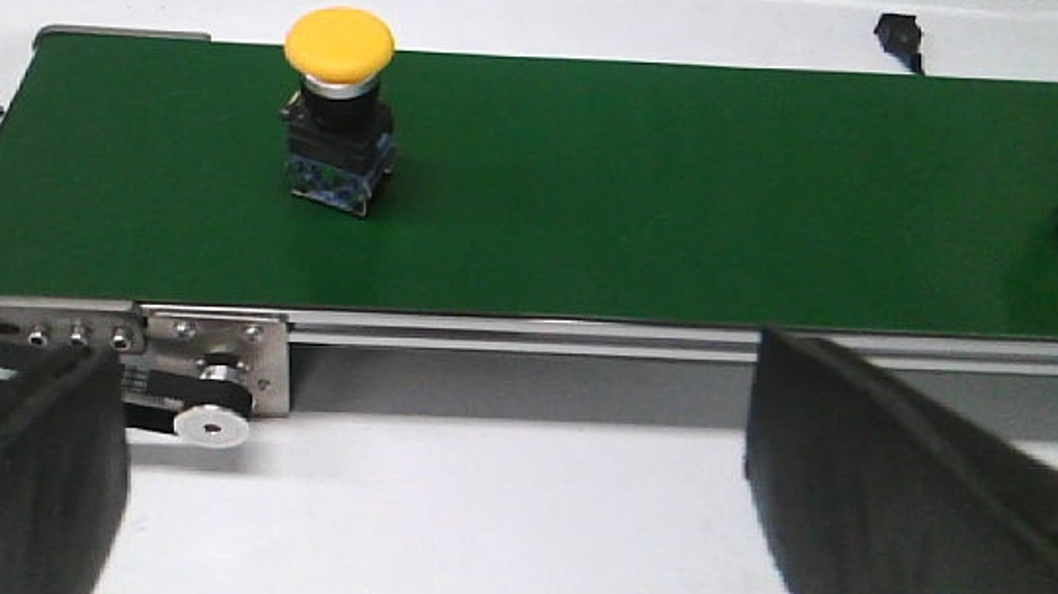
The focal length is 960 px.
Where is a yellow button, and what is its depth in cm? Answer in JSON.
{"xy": [341, 43], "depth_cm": 32.3}
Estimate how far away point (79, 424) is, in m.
0.094
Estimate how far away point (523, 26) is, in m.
0.576
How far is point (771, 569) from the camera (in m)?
0.359
